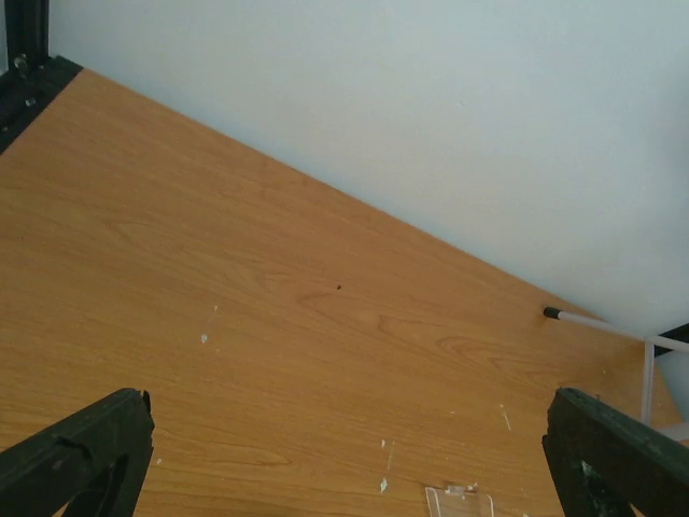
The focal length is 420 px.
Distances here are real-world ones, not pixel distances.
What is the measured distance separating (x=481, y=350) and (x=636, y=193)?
0.322m

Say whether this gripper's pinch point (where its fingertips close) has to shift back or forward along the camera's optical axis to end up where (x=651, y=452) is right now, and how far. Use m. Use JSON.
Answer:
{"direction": "back", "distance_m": 0.033}

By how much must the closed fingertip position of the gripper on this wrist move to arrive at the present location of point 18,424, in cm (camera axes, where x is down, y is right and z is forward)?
(7.8, -22.2, 19.0)

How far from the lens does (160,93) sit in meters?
0.524

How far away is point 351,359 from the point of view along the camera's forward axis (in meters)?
0.461

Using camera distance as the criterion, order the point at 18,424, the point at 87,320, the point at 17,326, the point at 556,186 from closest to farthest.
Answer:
1. the point at 18,424
2. the point at 17,326
3. the point at 87,320
4. the point at 556,186

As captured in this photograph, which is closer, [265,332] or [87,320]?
[87,320]

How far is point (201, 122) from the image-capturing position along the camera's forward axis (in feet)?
1.806

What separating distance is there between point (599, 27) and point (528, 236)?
12.62 inches

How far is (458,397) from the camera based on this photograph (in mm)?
513

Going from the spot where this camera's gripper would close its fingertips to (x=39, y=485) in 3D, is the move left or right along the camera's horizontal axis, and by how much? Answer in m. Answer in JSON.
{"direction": "left", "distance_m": 0.046}

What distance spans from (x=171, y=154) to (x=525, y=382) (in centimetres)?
56.0

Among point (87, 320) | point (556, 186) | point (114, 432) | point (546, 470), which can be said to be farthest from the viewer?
point (556, 186)

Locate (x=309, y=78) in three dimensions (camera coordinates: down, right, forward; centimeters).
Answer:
(-21.6, -3.7, 49.8)

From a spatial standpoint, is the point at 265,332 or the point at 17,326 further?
the point at 265,332

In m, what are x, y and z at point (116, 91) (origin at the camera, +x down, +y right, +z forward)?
(-0.200, -0.266, 0.496)

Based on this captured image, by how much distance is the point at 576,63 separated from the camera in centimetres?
46.8

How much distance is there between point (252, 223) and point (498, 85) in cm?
33.2

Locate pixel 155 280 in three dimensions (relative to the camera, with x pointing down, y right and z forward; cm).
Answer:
(1.9, -17.4, 39.3)

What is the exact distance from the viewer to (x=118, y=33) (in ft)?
1.550

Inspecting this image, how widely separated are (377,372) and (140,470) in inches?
15.61

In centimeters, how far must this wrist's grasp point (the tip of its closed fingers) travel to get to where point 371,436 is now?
35.8

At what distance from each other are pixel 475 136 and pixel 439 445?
0.380 m

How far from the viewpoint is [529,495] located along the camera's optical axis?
1.594 feet

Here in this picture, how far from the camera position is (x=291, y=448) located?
374 millimetres

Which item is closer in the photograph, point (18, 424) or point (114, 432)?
point (114, 432)

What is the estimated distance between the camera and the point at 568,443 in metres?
0.083
